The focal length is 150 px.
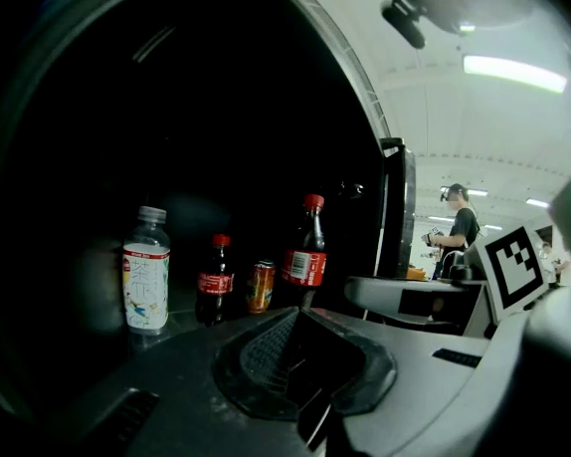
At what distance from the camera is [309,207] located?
0.718 ft

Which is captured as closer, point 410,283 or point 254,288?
point 410,283

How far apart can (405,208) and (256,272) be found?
0.312 m

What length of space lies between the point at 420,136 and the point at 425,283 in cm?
306.7

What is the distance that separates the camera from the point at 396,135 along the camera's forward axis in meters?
1.863

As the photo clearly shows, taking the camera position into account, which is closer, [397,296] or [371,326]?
[371,326]

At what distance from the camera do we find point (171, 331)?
0.582 feet

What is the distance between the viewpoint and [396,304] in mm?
92

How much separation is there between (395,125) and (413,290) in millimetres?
2805

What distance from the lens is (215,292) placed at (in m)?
0.231

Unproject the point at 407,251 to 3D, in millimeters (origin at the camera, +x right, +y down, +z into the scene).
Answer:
(213, 38, 214)

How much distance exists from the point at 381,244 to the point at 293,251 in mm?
161

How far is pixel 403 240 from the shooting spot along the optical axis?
21.0 cm

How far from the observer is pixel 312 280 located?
7.75 inches

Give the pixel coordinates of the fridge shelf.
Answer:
(189,323)

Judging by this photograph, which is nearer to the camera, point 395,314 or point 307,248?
point 395,314

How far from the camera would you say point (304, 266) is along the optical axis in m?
0.196

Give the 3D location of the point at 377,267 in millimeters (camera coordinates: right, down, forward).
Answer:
(161, 67, 231)
